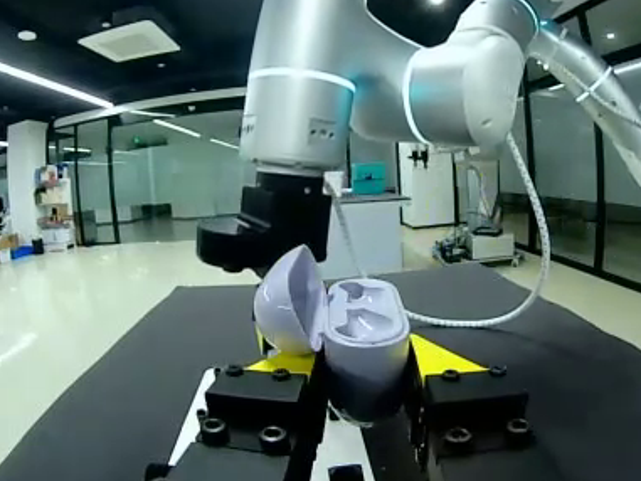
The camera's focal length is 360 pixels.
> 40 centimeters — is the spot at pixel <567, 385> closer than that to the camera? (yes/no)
yes
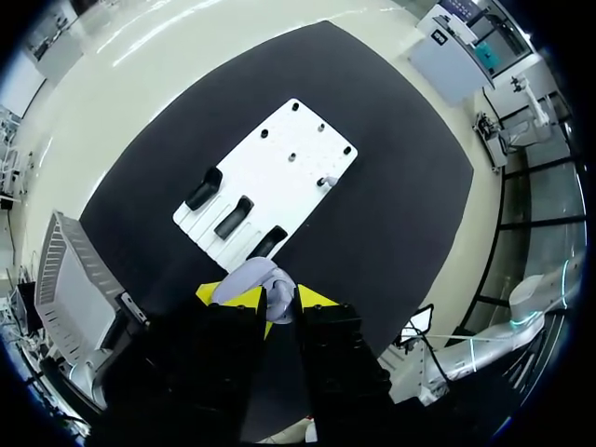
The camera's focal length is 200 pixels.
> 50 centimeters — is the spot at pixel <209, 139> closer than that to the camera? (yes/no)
yes
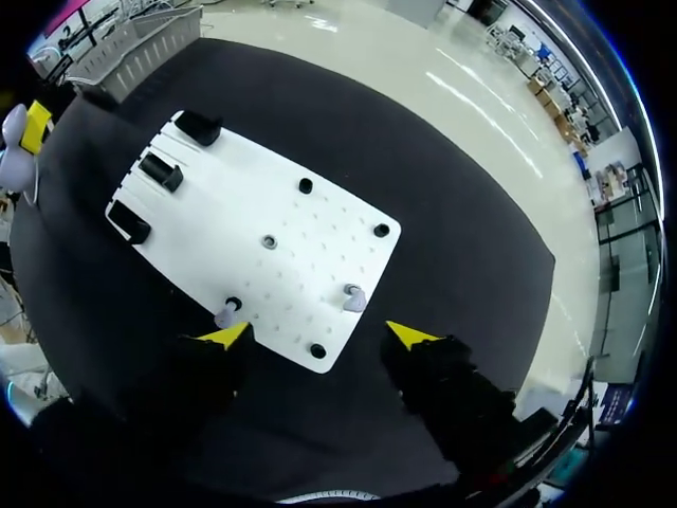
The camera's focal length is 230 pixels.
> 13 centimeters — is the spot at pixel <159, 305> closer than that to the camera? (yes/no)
no
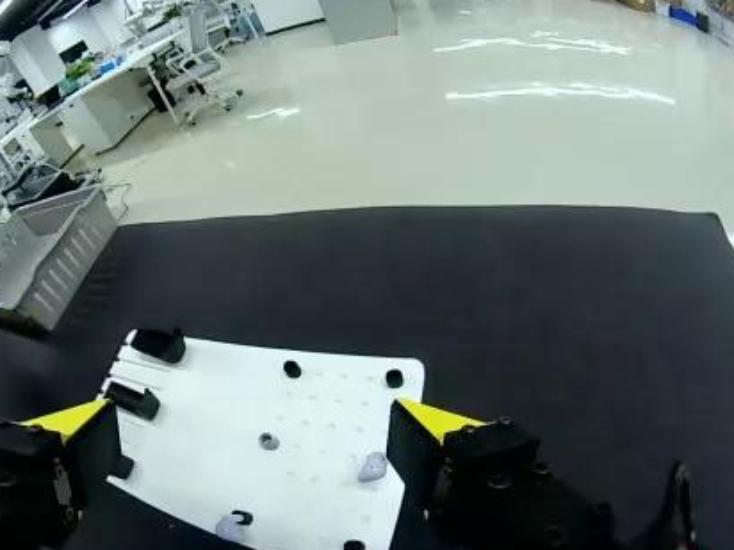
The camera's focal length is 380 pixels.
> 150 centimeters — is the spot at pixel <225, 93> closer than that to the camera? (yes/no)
no
